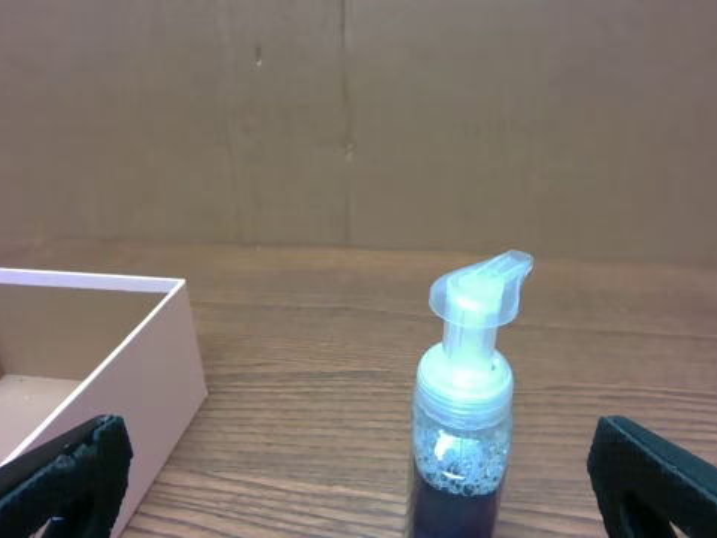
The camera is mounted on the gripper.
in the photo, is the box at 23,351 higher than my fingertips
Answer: yes
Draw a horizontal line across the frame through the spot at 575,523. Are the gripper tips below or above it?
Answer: above
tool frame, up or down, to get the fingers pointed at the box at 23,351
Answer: down
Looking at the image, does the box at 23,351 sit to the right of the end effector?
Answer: no
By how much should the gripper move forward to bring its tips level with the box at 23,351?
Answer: 10.1 inches
